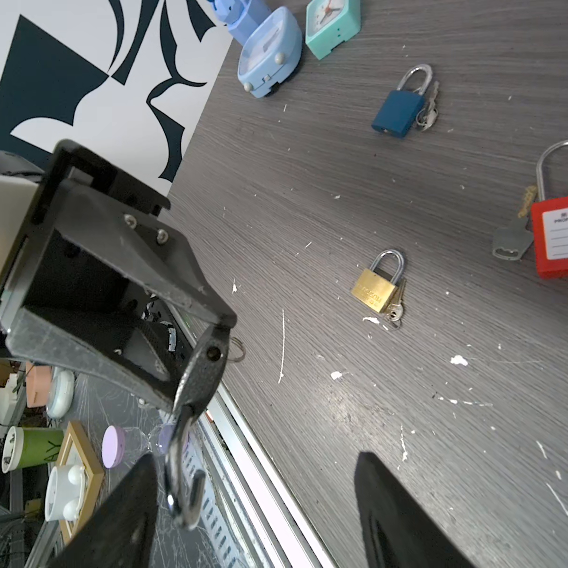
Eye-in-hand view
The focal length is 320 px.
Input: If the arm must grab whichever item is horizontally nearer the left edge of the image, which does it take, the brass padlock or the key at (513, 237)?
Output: the brass padlock
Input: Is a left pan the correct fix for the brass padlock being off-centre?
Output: no
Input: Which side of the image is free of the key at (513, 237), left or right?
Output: left
